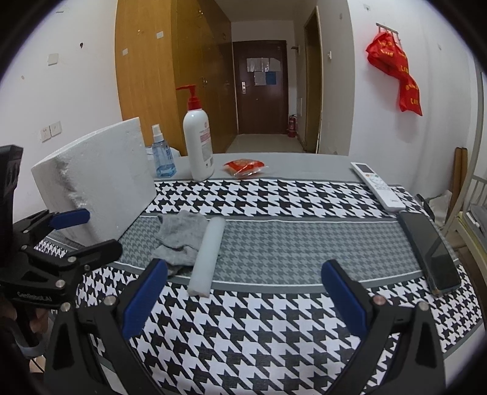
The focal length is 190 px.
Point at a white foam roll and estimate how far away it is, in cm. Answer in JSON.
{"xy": [208, 257], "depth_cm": 19.7}
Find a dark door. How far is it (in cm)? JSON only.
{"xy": [260, 88], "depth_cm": 311.1}
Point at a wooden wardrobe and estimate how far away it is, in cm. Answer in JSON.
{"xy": [146, 61], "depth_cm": 97.4}
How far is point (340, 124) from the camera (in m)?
1.244
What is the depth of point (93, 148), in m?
0.178
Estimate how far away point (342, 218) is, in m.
0.255
